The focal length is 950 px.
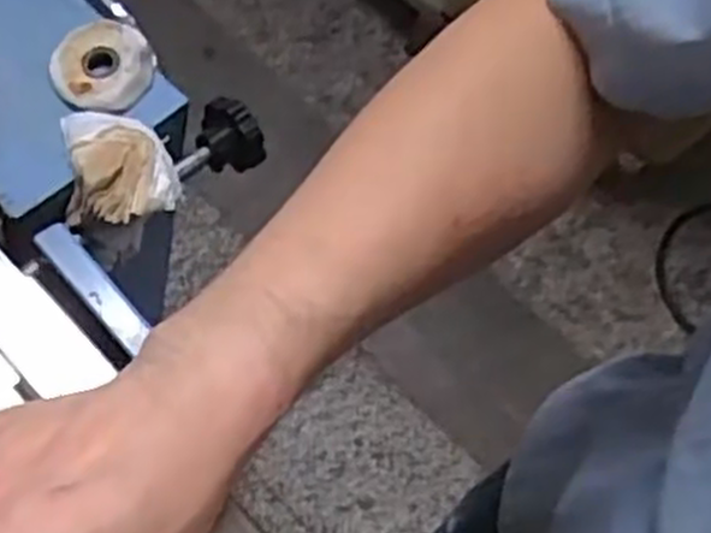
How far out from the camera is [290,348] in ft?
1.04

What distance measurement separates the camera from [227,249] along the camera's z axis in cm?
144.9

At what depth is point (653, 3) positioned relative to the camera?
337mm

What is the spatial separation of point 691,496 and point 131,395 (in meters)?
0.22

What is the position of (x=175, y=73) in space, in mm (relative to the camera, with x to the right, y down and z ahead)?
(-303, -323, 1579)

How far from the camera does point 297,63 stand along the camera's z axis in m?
1.60

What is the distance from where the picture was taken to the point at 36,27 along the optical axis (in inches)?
27.56

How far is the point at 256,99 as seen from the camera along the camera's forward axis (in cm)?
157.8

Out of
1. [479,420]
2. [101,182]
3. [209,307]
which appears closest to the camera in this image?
[209,307]

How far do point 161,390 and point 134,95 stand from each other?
415 millimetres

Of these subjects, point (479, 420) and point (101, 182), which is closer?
point (101, 182)

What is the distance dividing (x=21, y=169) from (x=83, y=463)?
0.41 metres

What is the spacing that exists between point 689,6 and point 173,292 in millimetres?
1119

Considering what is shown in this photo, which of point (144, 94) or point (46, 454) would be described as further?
point (144, 94)

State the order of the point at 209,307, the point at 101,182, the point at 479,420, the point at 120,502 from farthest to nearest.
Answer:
1. the point at 479,420
2. the point at 101,182
3. the point at 209,307
4. the point at 120,502

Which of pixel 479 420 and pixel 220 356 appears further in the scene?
pixel 479 420

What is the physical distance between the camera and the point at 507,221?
375 mm

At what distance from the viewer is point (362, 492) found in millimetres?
1326

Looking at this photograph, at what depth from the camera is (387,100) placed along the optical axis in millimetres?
385

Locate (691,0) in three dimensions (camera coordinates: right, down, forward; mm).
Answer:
(101, -82, 326)

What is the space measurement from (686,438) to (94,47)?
0.48 m

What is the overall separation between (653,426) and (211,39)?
125.5 cm

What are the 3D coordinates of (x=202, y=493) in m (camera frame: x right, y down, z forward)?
(-0.049, 0.073, 0.302)
